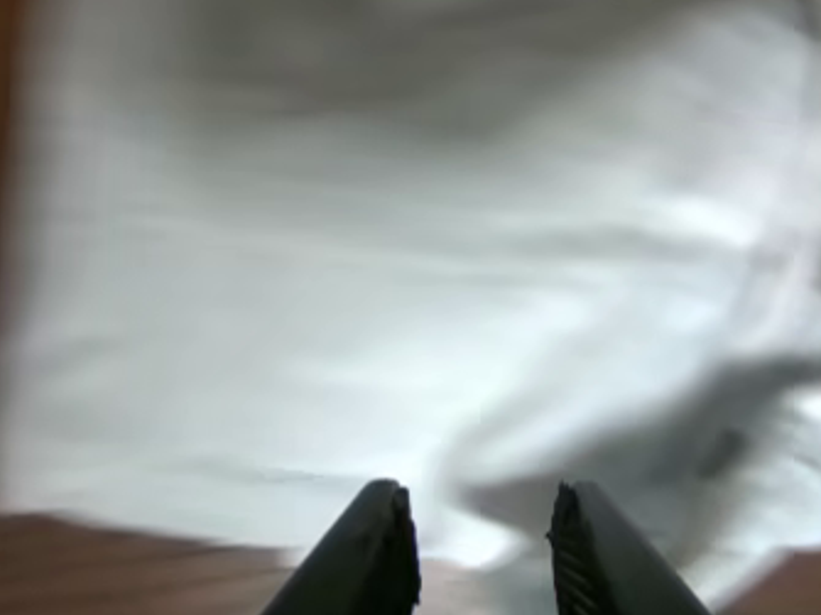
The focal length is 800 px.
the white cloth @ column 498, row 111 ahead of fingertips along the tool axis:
5.7 inches
